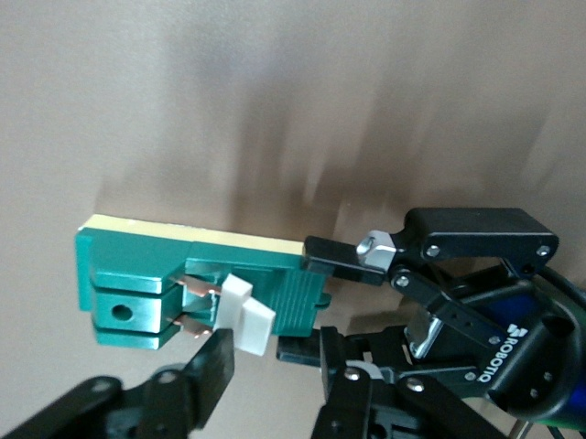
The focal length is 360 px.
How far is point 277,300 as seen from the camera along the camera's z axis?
17.9cm

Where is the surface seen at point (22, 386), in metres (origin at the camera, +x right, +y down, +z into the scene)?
(-0.170, 0.103, 0.219)

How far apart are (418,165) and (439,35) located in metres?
0.06

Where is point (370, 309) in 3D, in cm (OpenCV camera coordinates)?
(4.7, 5.6, 22.4)

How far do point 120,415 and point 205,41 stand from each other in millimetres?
144

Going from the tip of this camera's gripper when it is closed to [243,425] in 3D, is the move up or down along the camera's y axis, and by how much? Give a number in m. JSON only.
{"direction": "down", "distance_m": 0.088}

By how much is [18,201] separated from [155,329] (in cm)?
9.5

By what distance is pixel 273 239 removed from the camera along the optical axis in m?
0.19

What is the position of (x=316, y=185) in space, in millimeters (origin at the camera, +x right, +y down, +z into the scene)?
(11, -18, 183)

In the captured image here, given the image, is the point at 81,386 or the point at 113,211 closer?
the point at 81,386

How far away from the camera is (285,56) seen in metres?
0.16

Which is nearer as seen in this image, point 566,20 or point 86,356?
point 566,20

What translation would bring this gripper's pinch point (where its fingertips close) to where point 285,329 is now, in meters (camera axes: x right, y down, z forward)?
(0.005, -0.002, 0.024)

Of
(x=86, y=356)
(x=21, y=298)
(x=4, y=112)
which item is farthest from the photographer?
(x=86, y=356)

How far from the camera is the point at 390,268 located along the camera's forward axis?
163 mm

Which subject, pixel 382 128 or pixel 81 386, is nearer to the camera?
pixel 81 386

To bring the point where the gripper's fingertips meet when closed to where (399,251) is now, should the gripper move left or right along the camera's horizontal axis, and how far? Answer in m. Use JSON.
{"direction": "right", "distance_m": 0.058}

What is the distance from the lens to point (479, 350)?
7.04 inches

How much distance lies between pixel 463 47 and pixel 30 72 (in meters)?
0.19

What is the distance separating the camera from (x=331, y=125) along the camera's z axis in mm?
171

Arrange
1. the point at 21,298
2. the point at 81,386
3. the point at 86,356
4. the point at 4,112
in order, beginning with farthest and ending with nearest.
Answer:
1. the point at 86,356
2. the point at 21,298
3. the point at 4,112
4. the point at 81,386

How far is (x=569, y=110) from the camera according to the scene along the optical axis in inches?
7.02

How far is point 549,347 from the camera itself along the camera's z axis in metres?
0.17

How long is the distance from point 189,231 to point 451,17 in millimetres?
158

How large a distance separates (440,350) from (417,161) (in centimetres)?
9.9

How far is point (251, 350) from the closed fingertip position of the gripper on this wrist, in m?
0.01

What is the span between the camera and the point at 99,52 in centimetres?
15.0
